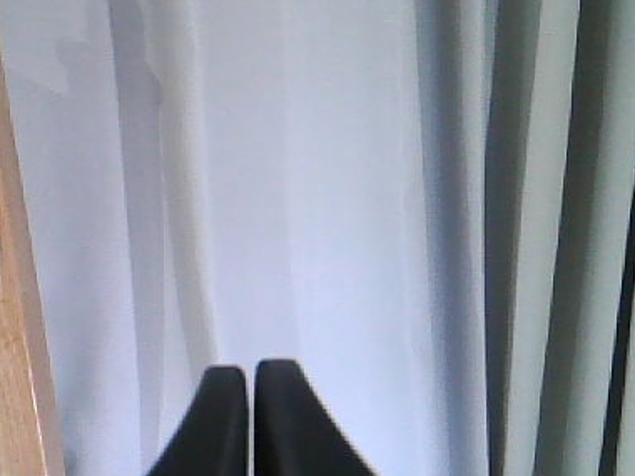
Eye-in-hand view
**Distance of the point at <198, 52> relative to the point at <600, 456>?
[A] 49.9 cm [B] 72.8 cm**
[B]

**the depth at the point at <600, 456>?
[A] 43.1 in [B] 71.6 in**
[A]

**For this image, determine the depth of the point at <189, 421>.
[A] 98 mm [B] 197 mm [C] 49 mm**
[A]

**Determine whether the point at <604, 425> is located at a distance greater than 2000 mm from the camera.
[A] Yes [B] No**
[B]

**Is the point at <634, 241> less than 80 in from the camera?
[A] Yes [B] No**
[A]

